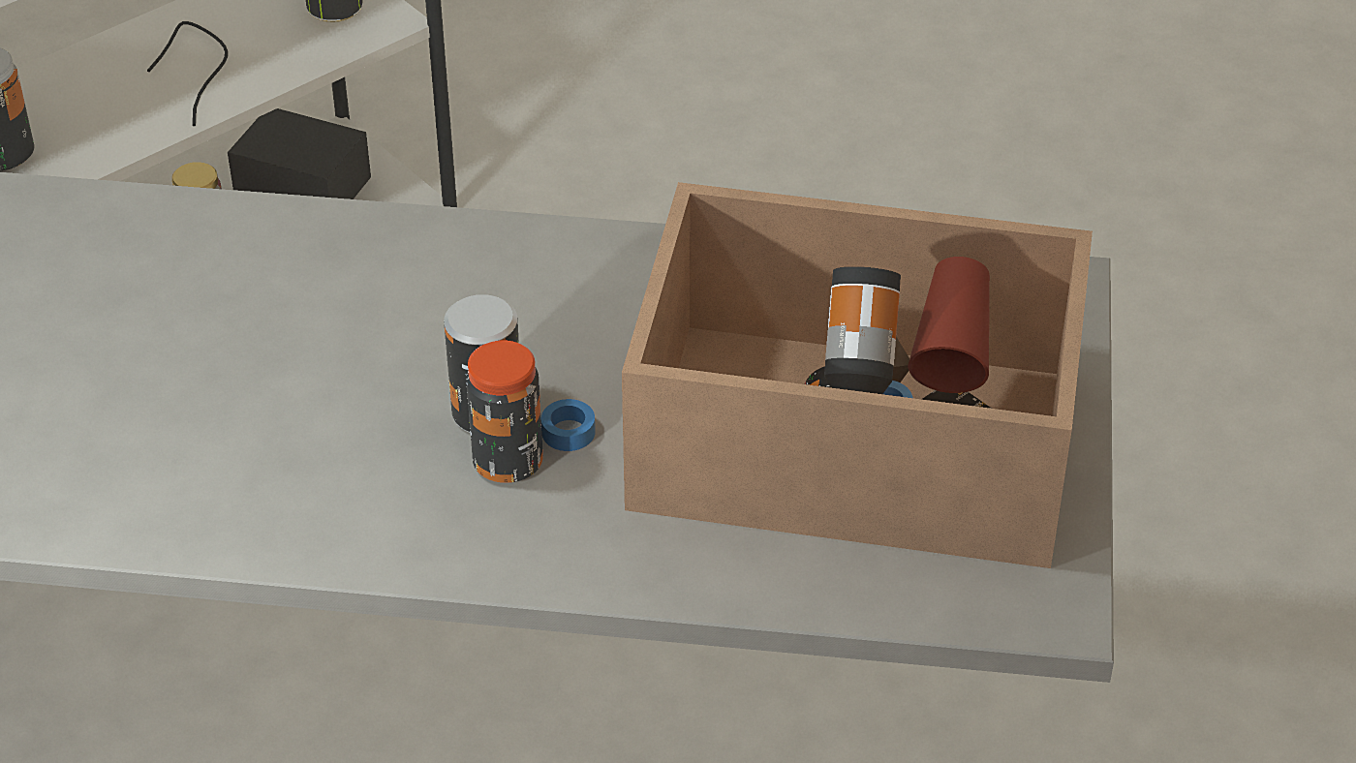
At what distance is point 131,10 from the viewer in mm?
3844

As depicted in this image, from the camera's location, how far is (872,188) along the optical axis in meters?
3.528

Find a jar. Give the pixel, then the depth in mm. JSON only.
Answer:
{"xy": [505, 412], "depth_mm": 2181}

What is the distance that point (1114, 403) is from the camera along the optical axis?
3.210 meters

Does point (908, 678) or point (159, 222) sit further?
point (908, 678)

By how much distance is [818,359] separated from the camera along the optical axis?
2365 mm

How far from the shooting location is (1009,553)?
2.171 meters

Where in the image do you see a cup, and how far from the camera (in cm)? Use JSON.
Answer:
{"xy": [954, 328], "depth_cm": 217.9}

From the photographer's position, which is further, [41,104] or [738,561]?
[41,104]

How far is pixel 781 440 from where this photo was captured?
2128mm

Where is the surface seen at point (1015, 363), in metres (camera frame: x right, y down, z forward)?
(0.319, -0.017, 2.351)

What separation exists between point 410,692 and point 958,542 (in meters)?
0.909

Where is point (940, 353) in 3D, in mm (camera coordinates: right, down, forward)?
(237, -25, 2239)

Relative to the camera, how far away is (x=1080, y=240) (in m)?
2.233

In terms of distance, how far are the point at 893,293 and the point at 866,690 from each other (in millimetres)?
825

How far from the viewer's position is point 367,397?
2.331 meters

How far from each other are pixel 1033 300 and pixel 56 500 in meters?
0.907

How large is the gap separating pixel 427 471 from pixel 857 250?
0.443m

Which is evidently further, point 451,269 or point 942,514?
point 451,269
